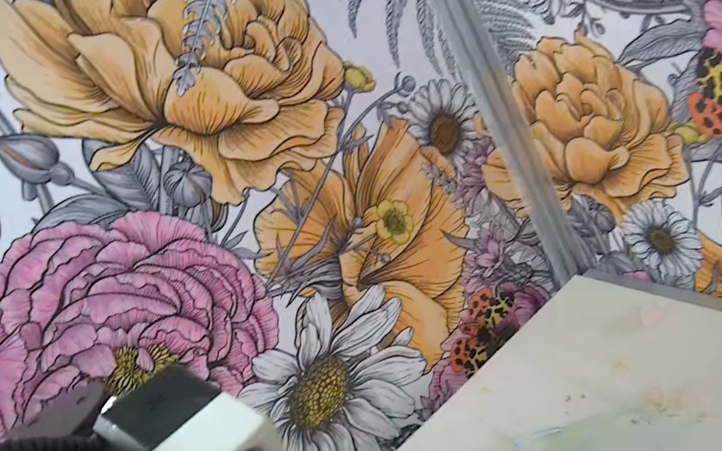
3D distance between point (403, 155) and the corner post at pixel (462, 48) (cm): 16.9
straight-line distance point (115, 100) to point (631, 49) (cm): 57.6
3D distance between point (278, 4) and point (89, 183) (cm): 28.8
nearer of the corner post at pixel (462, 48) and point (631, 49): point (631, 49)
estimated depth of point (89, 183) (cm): 63.6
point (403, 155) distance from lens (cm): 75.6
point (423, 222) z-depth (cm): 77.5
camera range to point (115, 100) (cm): 63.8
